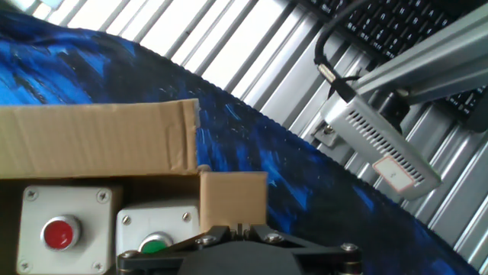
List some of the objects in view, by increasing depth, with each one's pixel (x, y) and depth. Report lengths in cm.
- cardboard box: [149, 150], 24.4 cm
- black keyboard: [383, 30], 39.5 cm
- blue black cloth: [312, 197], 39.8 cm

